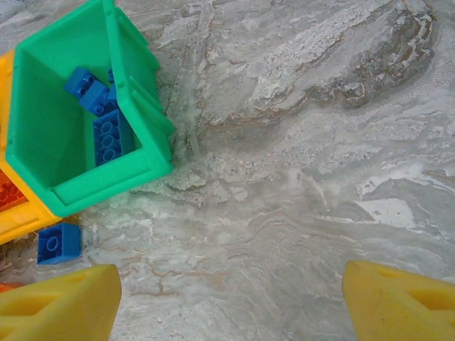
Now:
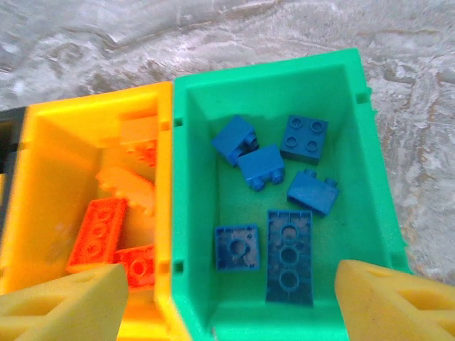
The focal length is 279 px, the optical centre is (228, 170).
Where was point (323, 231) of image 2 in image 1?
hidden
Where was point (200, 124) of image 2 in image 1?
[42, 72]
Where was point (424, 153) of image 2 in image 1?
[208, 52]
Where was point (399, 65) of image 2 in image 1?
[190, 6]
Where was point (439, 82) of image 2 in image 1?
[214, 6]
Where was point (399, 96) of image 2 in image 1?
[191, 23]
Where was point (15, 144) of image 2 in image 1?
out of view
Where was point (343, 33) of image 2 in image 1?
[157, 0]
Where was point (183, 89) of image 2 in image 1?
[18, 49]
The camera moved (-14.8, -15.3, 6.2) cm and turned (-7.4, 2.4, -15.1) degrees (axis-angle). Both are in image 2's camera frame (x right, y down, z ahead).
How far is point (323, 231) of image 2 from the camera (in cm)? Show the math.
In image 1: hidden, so can't triangulate
Depth ≈ 21.3 cm
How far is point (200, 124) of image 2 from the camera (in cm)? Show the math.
In image 1: (42, 72)
Lens distortion: small
With the camera's turn undone = (42, 72) rotated by (7.4, -2.4, 15.1) degrees = (51, -26)
Parallax in y = -26 − 124 = -150 px
Pixels from centre = -26 − 170 = -196 px
Depth = (focal length × move down − pixels from centre × move ahead) ÷ parallax = (279 × (-15.3) − (-196) × 6.2) ÷ (-150) = (-4268.7 − (-1215.2)) ÷ (-150) = -3053.5 ÷ (-150) = 20.4 cm
